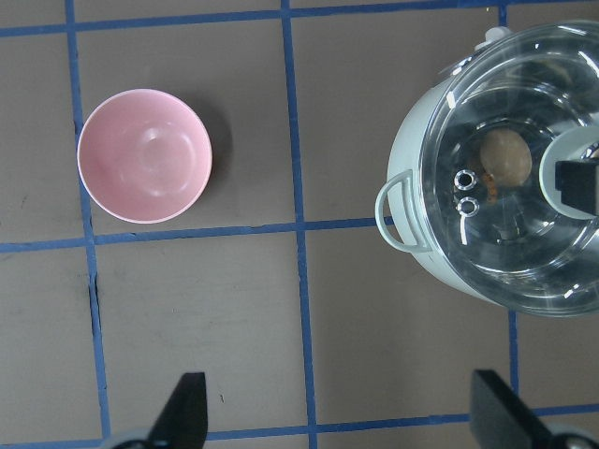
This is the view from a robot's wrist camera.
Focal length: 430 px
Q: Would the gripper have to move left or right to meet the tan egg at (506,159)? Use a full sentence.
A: Relative to my fingers, the tan egg at (506,159) is on my right.
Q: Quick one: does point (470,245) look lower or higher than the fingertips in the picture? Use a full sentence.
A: In the picture, point (470,245) appears higher than the fingertips.
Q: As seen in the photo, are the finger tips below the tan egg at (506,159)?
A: Yes.
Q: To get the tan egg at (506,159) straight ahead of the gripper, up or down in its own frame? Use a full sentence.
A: For pointing at the tan egg at (506,159), the required vertical shift in the gripper's own frame is up.
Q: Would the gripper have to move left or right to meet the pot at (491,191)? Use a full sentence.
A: Relative to my fingers, the pot at (491,191) is on my right.
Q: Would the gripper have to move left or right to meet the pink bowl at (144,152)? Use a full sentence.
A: Relative to my fingers, the pink bowl at (144,152) is on my left.
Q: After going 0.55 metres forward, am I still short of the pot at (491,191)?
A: no
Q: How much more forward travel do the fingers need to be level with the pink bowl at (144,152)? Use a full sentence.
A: Depth-wise, along the approach, the pink bowl at (144,152) lies in front of the fingers by 33.4 centimetres.
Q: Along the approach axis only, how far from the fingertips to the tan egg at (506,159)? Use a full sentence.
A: Projected onto the approach axis, the distance from the fingertips to the tan egg at (506,159) comes to 26.5 centimetres.
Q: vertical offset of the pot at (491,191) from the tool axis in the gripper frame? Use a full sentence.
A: In the end effector's frame, the vertical correction needed to align with the pot at (491,191) is 6.3 centimetres up.
